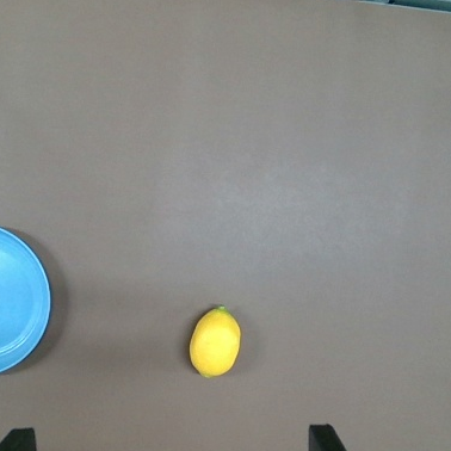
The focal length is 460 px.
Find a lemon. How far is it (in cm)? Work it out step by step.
Pixel: (216, 339)
Edge pixels: (204, 376), (226, 309)
Apparent size = sqrt((226 - 204)^2 + (376 - 309)^2) = 71 px
Physical size: about 8.7 cm
Distance = focal length * physical size / apparent size = 460 * 8.7 / 71 = 56.4 cm
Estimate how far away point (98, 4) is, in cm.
59.7
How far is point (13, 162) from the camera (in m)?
0.606
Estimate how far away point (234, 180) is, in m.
0.611
